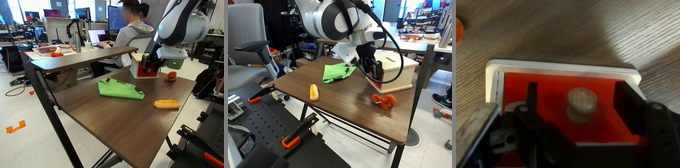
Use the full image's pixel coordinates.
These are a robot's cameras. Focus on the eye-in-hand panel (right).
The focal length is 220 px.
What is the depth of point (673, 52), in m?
0.202
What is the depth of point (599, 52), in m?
0.199
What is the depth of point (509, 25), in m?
0.179
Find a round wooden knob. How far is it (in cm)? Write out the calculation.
Position in the image: (582, 101)
Opposite edges: (581, 123), (583, 88)
Apparent span = √((583 − 581)² + (123 − 88)²) = 35 px
Actual span ≈ 2.6 cm
Distance from the camera = focal length × actual span / apparent span = 220 × 2.6 / 35 = 16.3 cm
